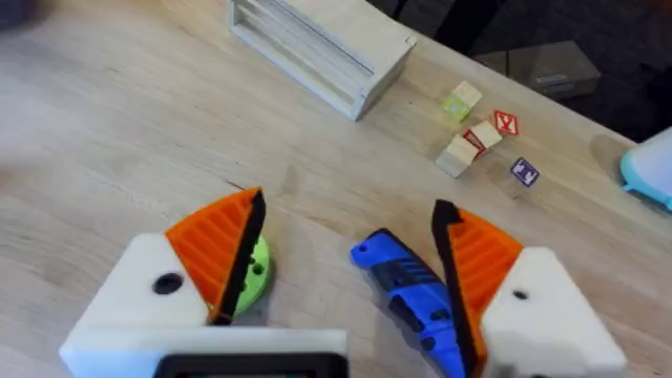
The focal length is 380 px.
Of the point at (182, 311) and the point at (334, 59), the point at (182, 311) is higher.
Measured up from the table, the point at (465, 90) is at 2.9 cm.
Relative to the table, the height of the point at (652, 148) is 5.6 cm.
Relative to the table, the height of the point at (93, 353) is 24.3 cm.
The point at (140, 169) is 0.0 cm above the table.
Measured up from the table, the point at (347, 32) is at 5.3 cm.
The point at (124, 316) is 23.8 cm above the table.
